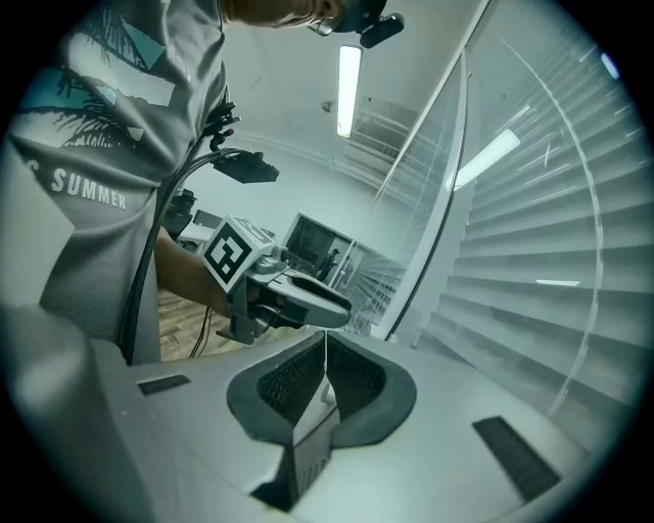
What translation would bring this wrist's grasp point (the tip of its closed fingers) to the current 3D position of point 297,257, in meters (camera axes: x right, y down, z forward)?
(-0.574, -0.050, 2.968)

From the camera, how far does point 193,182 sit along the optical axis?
292.0 centimetres

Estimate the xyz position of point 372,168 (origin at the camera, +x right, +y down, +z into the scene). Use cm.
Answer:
(83.7, -164.0, 251.8)

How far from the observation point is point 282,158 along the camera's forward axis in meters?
2.906

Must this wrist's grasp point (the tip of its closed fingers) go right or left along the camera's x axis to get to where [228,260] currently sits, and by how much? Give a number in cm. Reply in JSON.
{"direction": "left", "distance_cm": 9.2}

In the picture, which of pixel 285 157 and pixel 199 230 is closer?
pixel 199 230

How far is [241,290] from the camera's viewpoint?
0.456 ft

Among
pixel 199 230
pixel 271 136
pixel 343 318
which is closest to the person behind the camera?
pixel 343 318

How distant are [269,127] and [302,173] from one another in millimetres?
1599

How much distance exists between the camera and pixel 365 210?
292.4 centimetres

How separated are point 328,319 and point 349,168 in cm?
288.9

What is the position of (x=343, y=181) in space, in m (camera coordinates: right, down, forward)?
(0.348, -1.543, 2.906)

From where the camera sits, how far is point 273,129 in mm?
2860

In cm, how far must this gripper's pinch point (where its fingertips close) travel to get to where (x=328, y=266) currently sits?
291.9

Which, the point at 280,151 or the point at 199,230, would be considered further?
the point at 280,151

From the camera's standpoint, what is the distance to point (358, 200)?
2.920 m

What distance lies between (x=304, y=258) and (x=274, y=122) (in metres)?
3.185

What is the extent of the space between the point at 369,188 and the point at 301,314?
321.8cm

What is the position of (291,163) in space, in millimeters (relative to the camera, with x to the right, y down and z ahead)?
(-734, -1980, 2913)

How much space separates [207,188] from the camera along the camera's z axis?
293.5cm

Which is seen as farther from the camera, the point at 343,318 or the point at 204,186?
the point at 204,186

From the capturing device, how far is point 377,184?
8.402ft

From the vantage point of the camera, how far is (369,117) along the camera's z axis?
1.665m

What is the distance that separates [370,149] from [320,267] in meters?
2.320

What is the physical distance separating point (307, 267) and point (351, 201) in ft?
5.180

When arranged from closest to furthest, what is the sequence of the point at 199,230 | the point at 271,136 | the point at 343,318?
the point at 343,318
the point at 199,230
the point at 271,136
